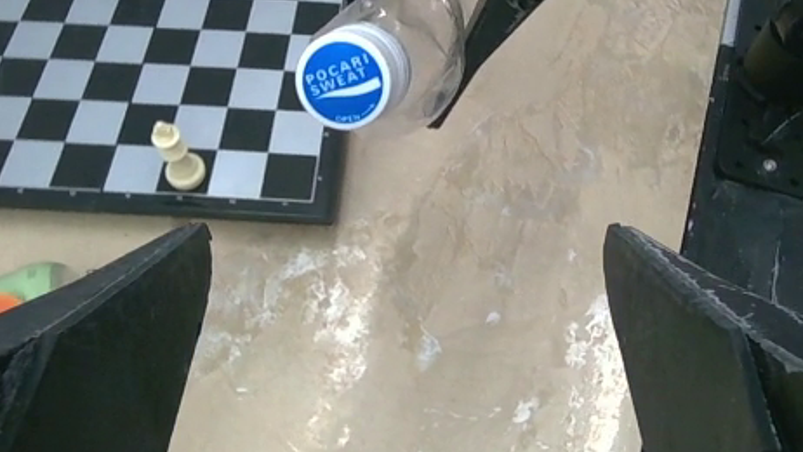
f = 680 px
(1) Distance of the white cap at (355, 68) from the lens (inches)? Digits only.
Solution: 7.9
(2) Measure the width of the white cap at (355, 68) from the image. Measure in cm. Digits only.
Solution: 3.6
